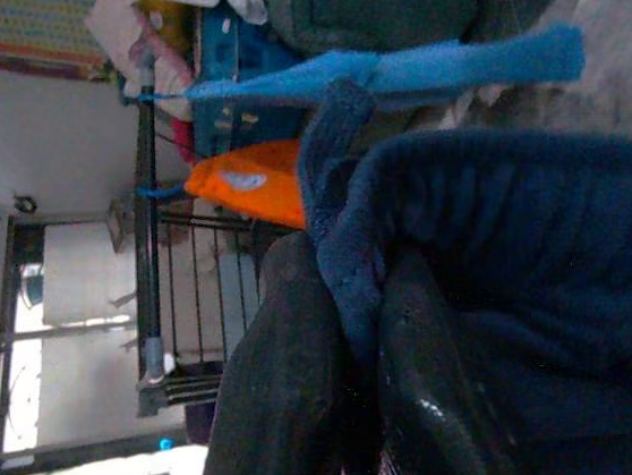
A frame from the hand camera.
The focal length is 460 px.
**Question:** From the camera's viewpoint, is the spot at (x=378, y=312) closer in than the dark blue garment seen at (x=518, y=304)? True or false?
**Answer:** True.

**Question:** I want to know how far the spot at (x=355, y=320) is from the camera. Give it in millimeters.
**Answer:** 68 millimeters.

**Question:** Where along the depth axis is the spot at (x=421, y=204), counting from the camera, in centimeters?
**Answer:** 9.2 centimeters.

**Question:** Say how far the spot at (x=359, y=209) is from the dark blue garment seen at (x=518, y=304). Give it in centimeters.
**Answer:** 5.8 centimeters.

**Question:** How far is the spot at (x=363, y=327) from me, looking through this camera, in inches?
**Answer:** 2.7 inches.

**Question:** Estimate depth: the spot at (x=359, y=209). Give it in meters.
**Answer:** 0.075 meters.

